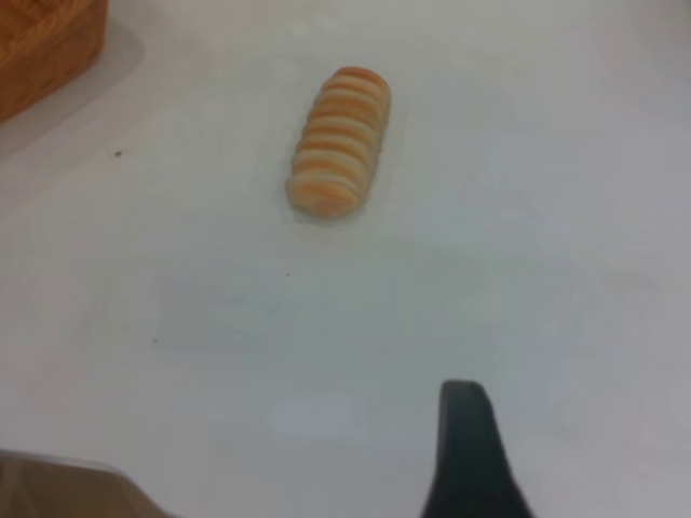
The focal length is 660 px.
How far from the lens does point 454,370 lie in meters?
0.45

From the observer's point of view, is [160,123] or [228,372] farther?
[160,123]

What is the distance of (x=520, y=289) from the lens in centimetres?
48.8

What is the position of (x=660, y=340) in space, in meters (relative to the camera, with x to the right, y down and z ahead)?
(0.228, 0.054, 0.473)

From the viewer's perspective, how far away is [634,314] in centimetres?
48.2

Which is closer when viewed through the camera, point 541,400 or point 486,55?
point 541,400

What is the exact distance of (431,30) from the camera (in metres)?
0.63

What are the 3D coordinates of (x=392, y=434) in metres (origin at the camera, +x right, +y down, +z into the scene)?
(0.034, 0.110, 0.427)

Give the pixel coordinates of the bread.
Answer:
(338, 141)

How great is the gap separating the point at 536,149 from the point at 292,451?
0.33m

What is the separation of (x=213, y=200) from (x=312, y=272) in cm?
10.1

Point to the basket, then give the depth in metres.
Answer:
(44, 49), 0.499 metres

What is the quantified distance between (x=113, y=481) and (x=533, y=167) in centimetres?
39.6

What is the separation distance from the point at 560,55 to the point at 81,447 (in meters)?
0.53

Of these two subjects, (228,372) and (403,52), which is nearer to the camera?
(228,372)

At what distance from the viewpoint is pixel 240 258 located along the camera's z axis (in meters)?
0.49

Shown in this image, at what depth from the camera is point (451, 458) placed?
0.314 feet

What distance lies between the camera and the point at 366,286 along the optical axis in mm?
484

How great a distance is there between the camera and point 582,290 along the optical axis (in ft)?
1.61
